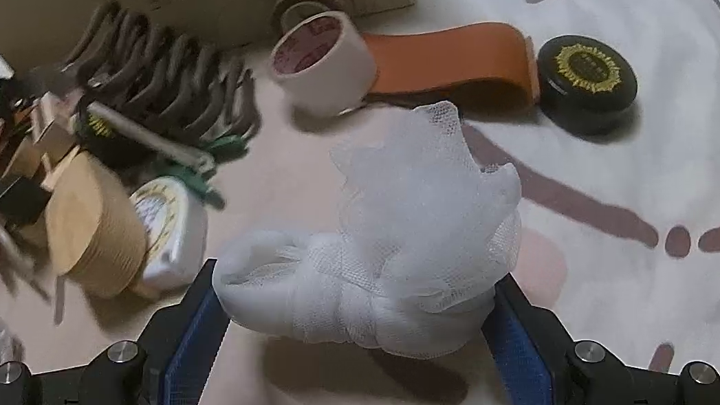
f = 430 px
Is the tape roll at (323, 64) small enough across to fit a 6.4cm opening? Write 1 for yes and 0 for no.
1
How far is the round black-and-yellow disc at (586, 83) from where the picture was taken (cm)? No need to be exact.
about 16cm
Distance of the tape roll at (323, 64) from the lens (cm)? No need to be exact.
about 17cm
